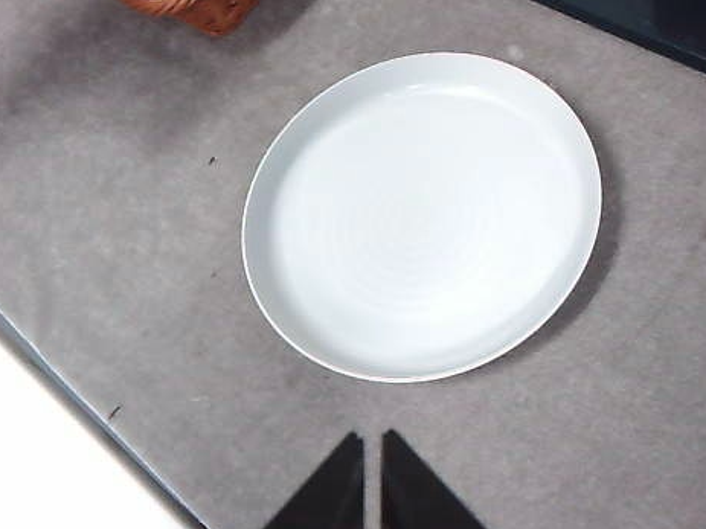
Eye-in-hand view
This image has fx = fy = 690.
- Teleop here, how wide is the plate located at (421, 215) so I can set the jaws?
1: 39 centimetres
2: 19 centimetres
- 2
